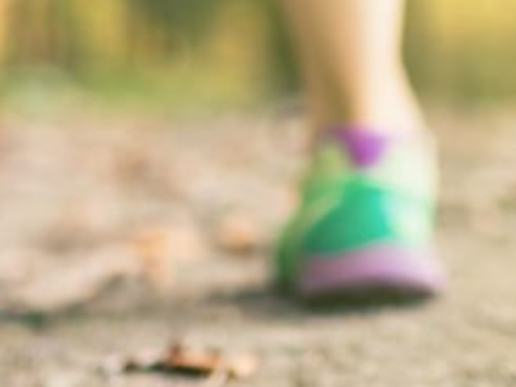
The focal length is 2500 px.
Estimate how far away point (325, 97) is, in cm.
135.8
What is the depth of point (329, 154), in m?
1.343
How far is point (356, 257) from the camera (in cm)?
132.1
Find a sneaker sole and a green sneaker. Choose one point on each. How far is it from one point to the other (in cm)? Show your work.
Sneaker sole: pixel (369, 274), depth: about 132.2 cm
Green sneaker: pixel (363, 219), depth: about 132.5 cm
Gap across the image: about 2.9 cm
Depth gap = 132.5 - 132.2 = 0.3 cm
Straight-line distance = sqrt(gap across the image^2 + depth gap^2) = sqrt(2.9^2 + 0.3^2) = 2.9 cm
